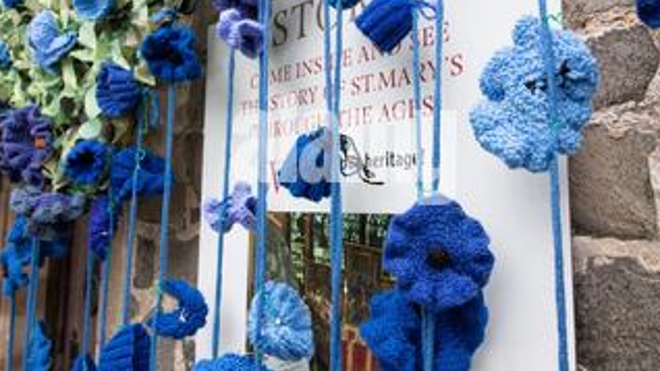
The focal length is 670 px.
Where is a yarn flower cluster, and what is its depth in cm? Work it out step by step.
Location: (530, 100)
Opposite edges: (507, 164), (563, 32)
Apparent size = √((563 - 507)² + (164 - 32)²) = 143 px
Physical size ≈ 9.7 cm
Distance from the camera = focal length × physical size / apparent size = 670 × 9.7 / 143 = 45.4 cm
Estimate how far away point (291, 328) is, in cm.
59.8
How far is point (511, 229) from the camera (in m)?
0.548
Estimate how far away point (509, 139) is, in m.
0.445
